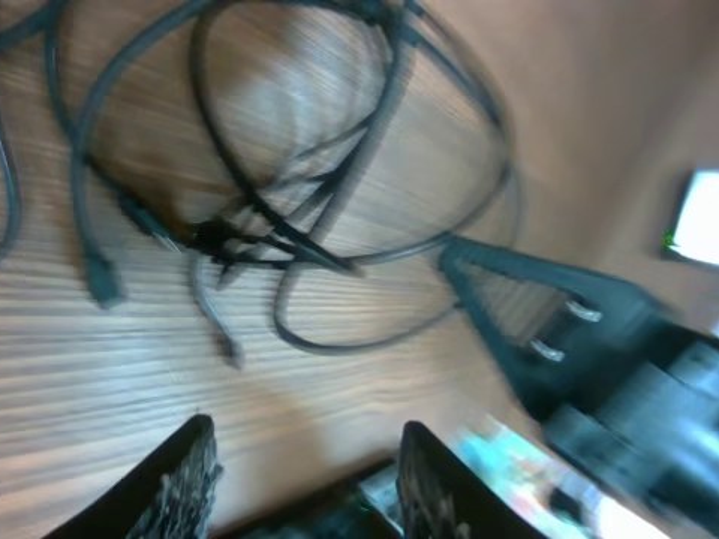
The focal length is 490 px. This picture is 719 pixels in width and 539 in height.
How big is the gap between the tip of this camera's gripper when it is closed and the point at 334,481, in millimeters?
425

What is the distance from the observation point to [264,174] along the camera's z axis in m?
0.228

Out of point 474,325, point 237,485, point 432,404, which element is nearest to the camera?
point 474,325

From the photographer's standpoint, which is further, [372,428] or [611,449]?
[372,428]

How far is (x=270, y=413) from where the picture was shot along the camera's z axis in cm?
33.4

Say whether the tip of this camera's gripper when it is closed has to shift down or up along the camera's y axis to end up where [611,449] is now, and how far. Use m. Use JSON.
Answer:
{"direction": "down", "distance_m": 0.028}

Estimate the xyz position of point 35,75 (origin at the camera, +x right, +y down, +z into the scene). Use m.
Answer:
(-0.100, -0.060, 0.140)

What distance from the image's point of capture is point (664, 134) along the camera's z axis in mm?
761

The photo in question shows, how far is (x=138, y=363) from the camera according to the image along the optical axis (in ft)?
0.737

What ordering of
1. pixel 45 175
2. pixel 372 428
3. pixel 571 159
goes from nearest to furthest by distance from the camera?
pixel 45 175 → pixel 372 428 → pixel 571 159

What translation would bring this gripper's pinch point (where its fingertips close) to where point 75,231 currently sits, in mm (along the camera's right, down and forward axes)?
(-96, -48, 77)

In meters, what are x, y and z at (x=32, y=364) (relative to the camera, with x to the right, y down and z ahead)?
(-0.132, 0.038, 0.183)

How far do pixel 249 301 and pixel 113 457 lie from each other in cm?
10.8

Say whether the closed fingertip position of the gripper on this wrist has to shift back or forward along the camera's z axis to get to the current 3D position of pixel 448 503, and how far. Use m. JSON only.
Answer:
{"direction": "back", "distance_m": 0.029}

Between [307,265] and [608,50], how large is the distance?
0.367 m

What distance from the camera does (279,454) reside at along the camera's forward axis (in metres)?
0.370

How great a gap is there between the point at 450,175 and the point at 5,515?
328 mm

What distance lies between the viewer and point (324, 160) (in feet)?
0.832

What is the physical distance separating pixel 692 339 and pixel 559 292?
1.81 inches

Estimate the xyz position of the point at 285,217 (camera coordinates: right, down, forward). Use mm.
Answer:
(-39, -27, 252)

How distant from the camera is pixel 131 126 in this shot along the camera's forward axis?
170 millimetres

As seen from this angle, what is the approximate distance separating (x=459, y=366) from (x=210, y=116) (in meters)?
0.469

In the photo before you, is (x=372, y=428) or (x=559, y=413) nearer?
(x=559, y=413)

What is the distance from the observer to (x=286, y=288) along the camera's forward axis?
28.1 cm

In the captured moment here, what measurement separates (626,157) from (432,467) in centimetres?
71.9

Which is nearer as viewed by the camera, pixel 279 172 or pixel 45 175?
pixel 45 175

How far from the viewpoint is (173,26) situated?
16.5 centimetres
